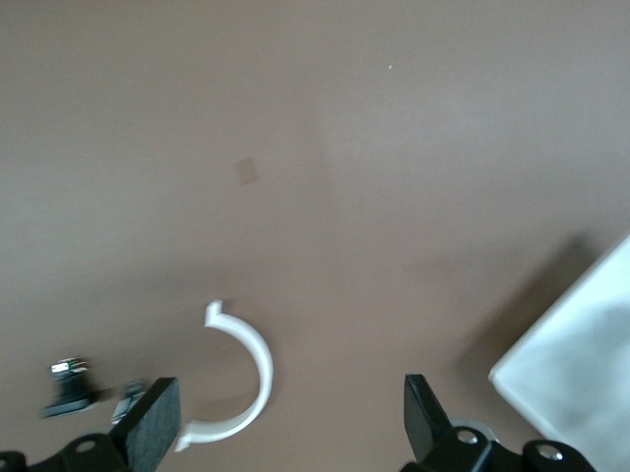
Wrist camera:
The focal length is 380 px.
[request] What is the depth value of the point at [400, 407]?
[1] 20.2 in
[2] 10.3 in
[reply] 1
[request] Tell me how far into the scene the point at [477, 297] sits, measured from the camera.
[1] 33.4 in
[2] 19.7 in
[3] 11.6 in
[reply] 2
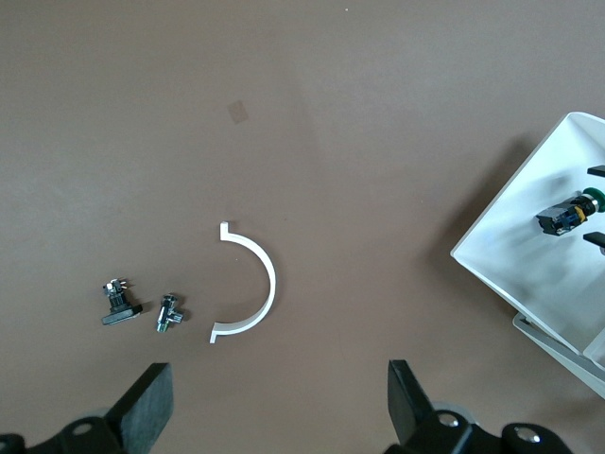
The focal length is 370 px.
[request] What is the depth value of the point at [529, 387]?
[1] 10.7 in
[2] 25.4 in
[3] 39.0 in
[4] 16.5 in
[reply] 2
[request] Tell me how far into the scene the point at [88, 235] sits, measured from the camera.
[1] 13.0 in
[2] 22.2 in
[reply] 2
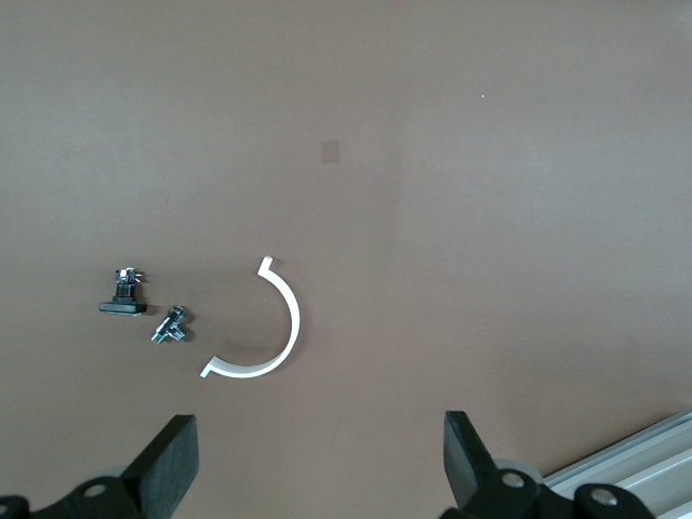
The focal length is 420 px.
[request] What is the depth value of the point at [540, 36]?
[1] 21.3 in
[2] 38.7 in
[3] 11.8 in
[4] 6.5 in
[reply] 1
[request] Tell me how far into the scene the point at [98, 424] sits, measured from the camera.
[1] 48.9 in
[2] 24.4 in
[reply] 2
